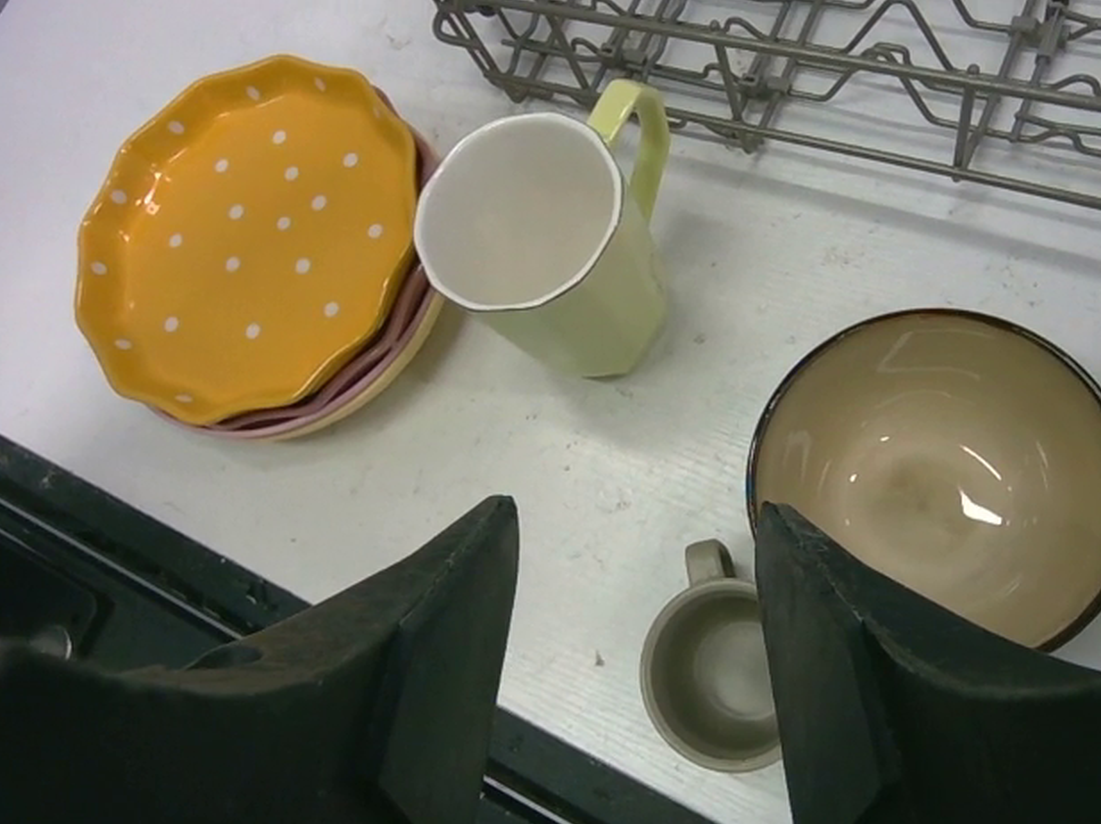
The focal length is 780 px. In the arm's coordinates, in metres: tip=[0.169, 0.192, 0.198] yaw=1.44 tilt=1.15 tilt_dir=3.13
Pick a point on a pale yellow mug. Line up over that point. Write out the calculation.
Pale yellow mug: at (530, 225)
Where the gripper would land: (758, 576)
Gap right in the image ~ -0.079 m
Gap up in the image ~ 0.138 m
Image right, in the arm's axes = (cos(yaw), sin(yaw)) = (cos(1.44), sin(1.44)) = (0.130, 0.991)
Image up, in the arm's axes = (-sin(yaw), cos(yaw)) = (-0.991, 0.130)
Move = gap right * image right + gap up * image up = -0.079 * (0.130, 0.991) + 0.138 * (-0.991, 0.130) = (-0.147, -0.060) m
Goal = tip + move = (0.169, 0.192) + (-0.147, -0.060) = (0.022, 0.132) m
Distance to move = sqrt((-0.147)**2 + (-0.060)**2) = 0.159 m
Lined up before the move (within 0.02 m)? 0.159 >= 0.02, so no
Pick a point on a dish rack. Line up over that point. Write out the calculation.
Dish rack: at (1035, 91)
Where the gripper would land: (758, 576)
Gap right in the image ~ 0.120 m
Gap up in the image ~ 0.171 m
Image right, in the arm's axes = (cos(yaw), sin(yaw)) = (cos(1.44), sin(1.44)) = (0.130, 0.991)
Image up, in the arm's axes = (-sin(yaw), cos(yaw)) = (-0.991, 0.130)
Move = gap right * image right + gap up * image up = 0.120 * (0.130, 0.991) + 0.171 * (-0.991, 0.130) = (-0.154, 0.141) m
Goal = tip + move = (0.169, 0.192) + (-0.154, 0.141) = (0.015, 0.333) m
Distance to move = sqrt((-0.154)**2 + 0.141**2) = 0.209 m
Lined up before the move (within 0.02 m)? 0.209 >= 0.02, so no
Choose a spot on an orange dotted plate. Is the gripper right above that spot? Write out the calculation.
Orange dotted plate: at (247, 225)
Where the gripper would land: (758, 576)
Gap right in the image ~ -0.251 m
Gap up in the image ~ 0.178 m
Image right, in the arm's axes = (cos(yaw), sin(yaw)) = (cos(1.44), sin(1.44)) = (0.130, 0.991)
Image up, in the arm's axes = (-sin(yaw), cos(yaw)) = (-0.991, 0.130)
Move = gap right * image right + gap up * image up = -0.251 * (0.130, 0.991) + 0.178 * (-0.991, 0.130) = (-0.209, -0.226) m
Goal = tip + move = (0.169, 0.192) + (-0.209, -0.226) = (-0.040, -0.034) m
Distance to move = sqrt((-0.209)**2 + (-0.226)**2) = 0.308 m
Lined up (within 0.02 m)? 0.308 >= 0.02, so no
